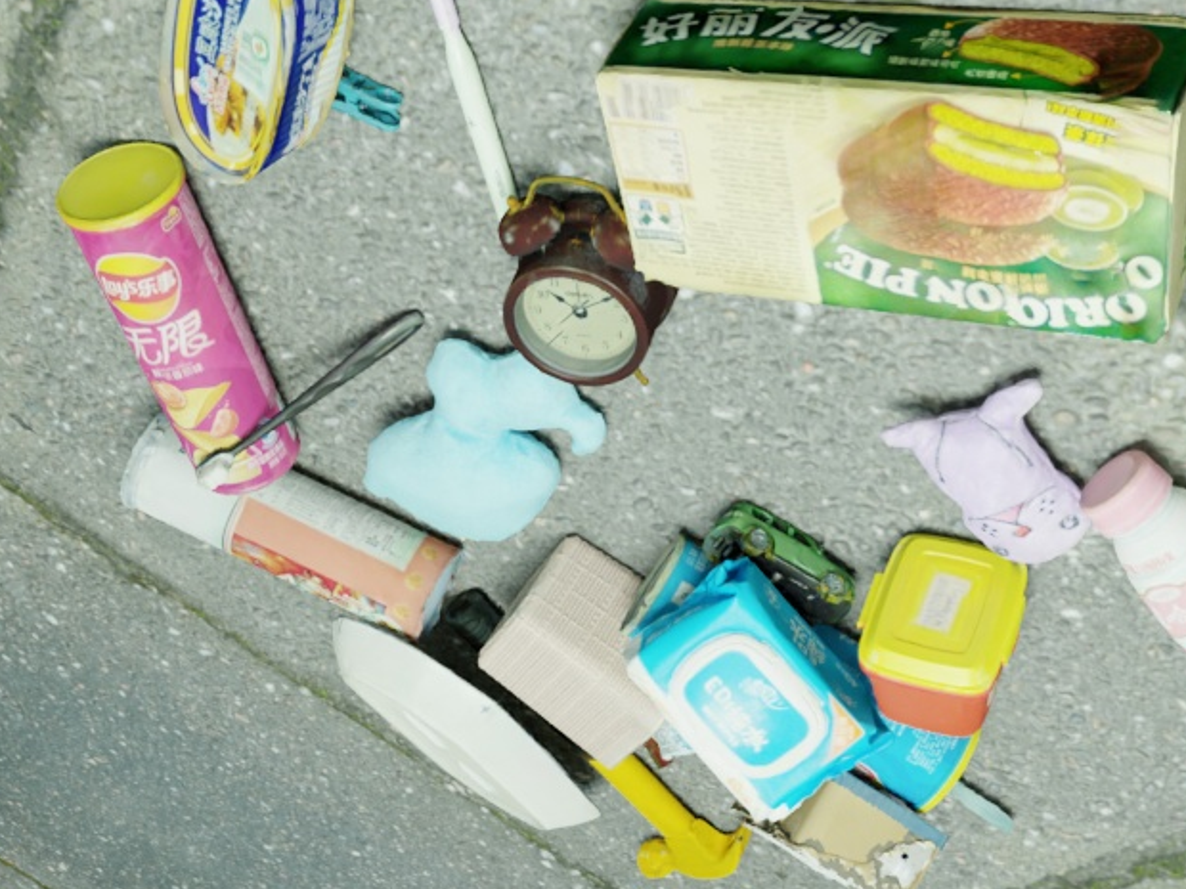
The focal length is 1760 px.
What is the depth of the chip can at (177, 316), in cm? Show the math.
Edges: (104, 147), (251, 490)
Physical size across the view ≈ 21.6 cm
Size in pixels = sqrt((251 - 104)^2 + (490 - 147)^2) = 373 px
Distance from the camera = focal length * physical size / size in pixels = 1760 * 21.6 / 373 = 101.9 cm
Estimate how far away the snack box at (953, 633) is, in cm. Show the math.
Edges: (969, 540), (901, 724)
Physical size across the view ≈ 10.5 cm
Size in pixels = sqrt((969 - 901)^2 + (724 - 540)^2) = 196 px
Distance from the camera = focal length * physical size / size in pixels = 1760 * 10.5 / 196 = 94.3 cm
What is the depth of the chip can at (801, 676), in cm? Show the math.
Edges: (676, 546), (949, 796)
Physical size across the view ≈ 21.9 cm
Size in pixels = sqrt((949 - 676)^2 + (796 - 546)^2) = 370 px
Distance from the camera = focal length * physical size / size in pixels = 1760 * 21.9 / 370 = 104.2 cm
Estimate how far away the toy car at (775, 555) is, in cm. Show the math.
Edges: (715, 520), (854, 600)
Physical size across the view ≈ 9.1 cm
Size in pixels = sqrt((854 - 715)^2 + (600 - 520)^2) = 160 px
Distance from the camera = focal length * physical size / size in pixels = 1760 * 9.1 / 160 = 100.1 cm
